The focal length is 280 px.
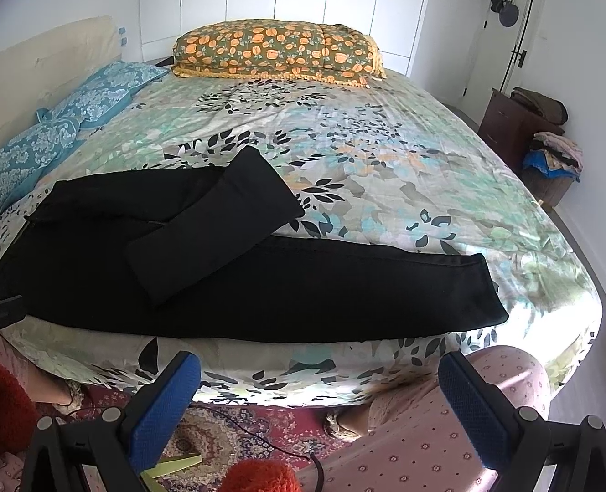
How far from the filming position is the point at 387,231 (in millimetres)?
445

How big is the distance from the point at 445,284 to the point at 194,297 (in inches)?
13.13

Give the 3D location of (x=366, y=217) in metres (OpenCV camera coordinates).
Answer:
(0.108, -0.049, 0.466)

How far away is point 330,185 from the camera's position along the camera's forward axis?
1.717 feet

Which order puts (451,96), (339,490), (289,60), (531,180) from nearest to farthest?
(339,490)
(289,60)
(531,180)
(451,96)

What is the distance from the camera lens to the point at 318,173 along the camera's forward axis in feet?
1.795

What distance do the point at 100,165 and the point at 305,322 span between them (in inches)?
24.62

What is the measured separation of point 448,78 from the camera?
221.5cm

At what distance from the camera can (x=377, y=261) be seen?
1.230ft

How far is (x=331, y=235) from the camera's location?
426 mm

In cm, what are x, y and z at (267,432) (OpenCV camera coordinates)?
(-9.3, 45.6, 57.2)

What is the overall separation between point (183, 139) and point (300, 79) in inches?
28.28

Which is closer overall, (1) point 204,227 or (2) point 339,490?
(2) point 339,490

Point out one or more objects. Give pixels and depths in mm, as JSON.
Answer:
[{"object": "orange floral pillow", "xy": [277, 50], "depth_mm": 1002}, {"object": "dark dresser", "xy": [524, 114], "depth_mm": 1248}]

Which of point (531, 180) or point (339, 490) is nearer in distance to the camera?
point (339, 490)

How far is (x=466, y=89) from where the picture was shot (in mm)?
2292

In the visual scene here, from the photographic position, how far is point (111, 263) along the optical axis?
323mm

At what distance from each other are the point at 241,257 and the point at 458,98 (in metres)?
3.170
